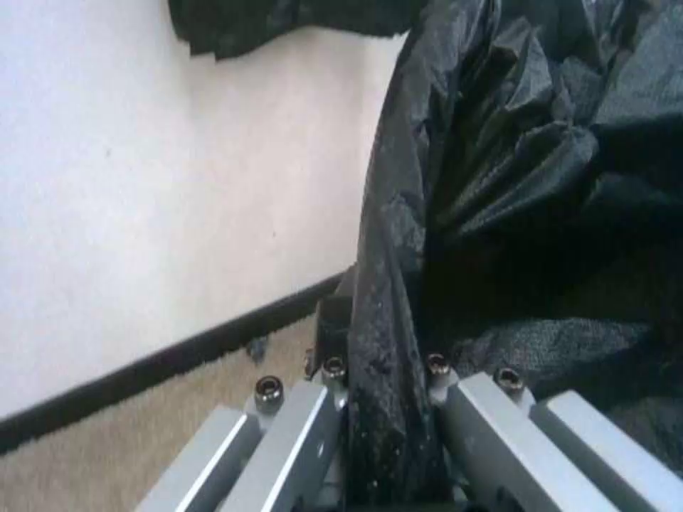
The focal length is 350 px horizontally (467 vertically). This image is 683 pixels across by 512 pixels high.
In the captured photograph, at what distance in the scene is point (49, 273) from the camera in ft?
1.505

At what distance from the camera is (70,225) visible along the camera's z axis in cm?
44.3

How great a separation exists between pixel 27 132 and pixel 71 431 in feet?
1.264

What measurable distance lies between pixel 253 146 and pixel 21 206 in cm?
28.1

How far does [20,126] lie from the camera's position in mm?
373

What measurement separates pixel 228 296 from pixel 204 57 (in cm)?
30.5

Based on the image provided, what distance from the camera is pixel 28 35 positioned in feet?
1.122

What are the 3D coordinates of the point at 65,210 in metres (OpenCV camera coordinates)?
(-0.345, -0.047, 0.432)

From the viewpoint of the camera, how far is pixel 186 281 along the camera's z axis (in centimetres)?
56.1

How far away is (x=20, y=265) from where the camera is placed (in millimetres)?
439

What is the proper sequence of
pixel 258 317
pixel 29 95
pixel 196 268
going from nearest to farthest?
pixel 29 95 → pixel 196 268 → pixel 258 317

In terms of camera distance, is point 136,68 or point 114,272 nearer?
point 136,68

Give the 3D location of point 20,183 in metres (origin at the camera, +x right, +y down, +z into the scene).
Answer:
(-0.370, -0.067, 0.398)

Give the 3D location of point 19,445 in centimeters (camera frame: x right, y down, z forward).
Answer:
(-51.4, 22.4, 55.3)

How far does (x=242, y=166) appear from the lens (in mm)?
513

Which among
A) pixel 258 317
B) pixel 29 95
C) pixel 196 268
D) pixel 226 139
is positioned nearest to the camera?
pixel 29 95

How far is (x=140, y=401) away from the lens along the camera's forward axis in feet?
1.975

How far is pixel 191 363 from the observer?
632mm

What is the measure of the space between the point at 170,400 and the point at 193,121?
0.369 metres

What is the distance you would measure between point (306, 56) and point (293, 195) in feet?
0.546

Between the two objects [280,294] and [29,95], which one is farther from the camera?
[280,294]

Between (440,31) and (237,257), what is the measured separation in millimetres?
500
